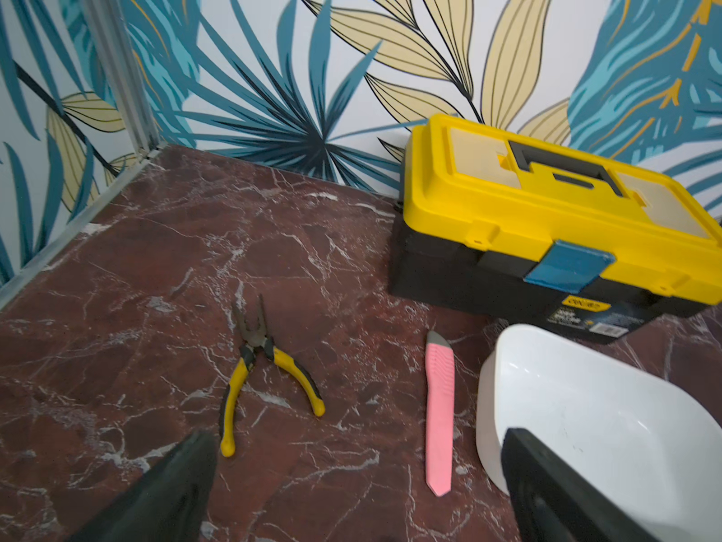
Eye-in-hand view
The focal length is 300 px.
Q: Answer this for the image: point (271, 190) closer to the camera than point (550, 200)? (Y/N)
A: N.
Q: From the viewpoint of this shot, is the storage box at pixel (604, 412) under 20 cm away? (Y/N)
A: N.
Q: Verify: point (571, 177) has smaller depth from the camera than point (95, 476). (Y/N)
A: N.
Q: Quick one: depth of point (99, 133)?
A: Depth: 46.7 cm.
Q: Find the distance between point (550, 200) and the storage box at pixel (604, 412).
A: 25.9 cm or so.
Q: camera to point (641, 282) distance pls
A: I'd estimate 32.2 cm.
